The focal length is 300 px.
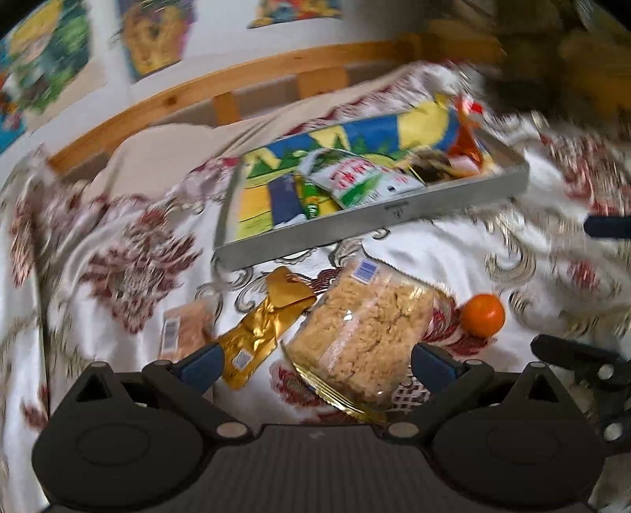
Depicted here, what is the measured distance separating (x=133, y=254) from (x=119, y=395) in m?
0.328

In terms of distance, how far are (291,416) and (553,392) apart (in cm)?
14.9

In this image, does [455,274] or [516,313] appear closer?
[516,313]

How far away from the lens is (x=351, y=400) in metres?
0.169

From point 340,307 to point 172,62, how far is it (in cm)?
64.7

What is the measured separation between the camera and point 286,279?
224 mm

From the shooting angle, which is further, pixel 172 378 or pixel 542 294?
pixel 542 294

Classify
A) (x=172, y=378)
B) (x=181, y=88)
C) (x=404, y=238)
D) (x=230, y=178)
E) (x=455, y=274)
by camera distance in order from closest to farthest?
(x=172, y=378) → (x=455, y=274) → (x=404, y=238) → (x=230, y=178) → (x=181, y=88)

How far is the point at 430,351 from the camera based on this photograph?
0.120 metres

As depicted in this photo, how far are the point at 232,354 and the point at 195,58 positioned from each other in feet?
2.084

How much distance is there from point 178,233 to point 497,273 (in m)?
0.378

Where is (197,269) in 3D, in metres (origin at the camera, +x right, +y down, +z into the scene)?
(-0.131, -0.006, 0.299)

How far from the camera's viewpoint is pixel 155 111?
0.466 metres

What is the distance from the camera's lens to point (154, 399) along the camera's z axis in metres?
0.078

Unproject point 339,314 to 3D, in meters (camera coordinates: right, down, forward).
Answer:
(0.014, 0.027, 0.199)

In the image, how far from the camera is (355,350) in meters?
0.184

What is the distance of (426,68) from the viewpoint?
0.442 m

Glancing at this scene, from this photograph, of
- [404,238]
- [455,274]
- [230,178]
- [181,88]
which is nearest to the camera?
[455,274]

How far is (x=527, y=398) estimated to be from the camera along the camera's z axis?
0.206 feet

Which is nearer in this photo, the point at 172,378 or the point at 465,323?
the point at 172,378

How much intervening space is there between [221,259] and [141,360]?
0.130m

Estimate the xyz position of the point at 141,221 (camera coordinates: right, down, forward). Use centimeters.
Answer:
(-24.0, -7.2, 33.9)

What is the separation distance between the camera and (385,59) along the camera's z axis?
0.558 meters
